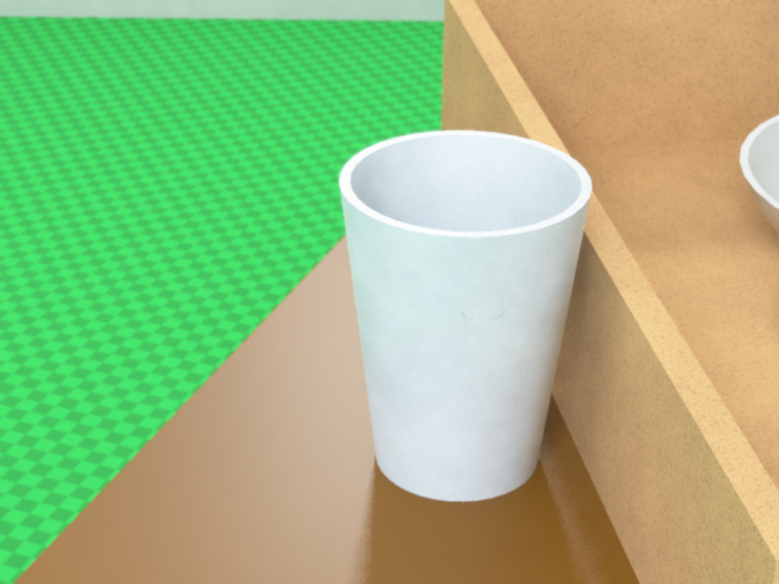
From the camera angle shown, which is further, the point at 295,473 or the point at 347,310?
the point at 347,310

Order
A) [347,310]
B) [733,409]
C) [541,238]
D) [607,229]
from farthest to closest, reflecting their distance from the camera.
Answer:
1. [347,310]
2. [733,409]
3. [607,229]
4. [541,238]

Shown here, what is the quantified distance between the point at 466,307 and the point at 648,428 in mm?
62

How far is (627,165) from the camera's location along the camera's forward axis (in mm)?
765

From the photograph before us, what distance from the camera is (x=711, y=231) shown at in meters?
0.710

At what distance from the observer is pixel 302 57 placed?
288.3cm

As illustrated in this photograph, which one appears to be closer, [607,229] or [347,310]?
[607,229]

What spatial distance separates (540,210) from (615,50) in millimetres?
230

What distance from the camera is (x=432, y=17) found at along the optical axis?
9.981 ft

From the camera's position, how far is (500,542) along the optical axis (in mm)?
529

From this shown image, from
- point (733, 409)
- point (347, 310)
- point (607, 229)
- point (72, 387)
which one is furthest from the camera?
point (72, 387)

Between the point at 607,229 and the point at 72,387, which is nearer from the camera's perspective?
the point at 607,229

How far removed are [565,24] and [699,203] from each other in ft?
0.317

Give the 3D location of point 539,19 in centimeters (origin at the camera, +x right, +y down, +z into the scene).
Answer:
(6.4, -11.6, 74.8)

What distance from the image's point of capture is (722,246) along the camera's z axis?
0.697 m

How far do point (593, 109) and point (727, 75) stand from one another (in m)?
0.062

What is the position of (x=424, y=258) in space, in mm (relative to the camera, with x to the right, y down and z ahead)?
(10, -10, 498)

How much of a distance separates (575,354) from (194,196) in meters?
1.881

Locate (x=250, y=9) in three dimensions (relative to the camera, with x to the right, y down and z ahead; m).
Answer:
(-0.240, -0.490, 3.038)

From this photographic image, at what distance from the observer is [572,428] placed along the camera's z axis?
58.0cm

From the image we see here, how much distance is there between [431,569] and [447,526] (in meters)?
0.022

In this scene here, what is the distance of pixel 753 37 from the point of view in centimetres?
76.8

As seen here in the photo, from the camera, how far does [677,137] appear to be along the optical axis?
0.786 m
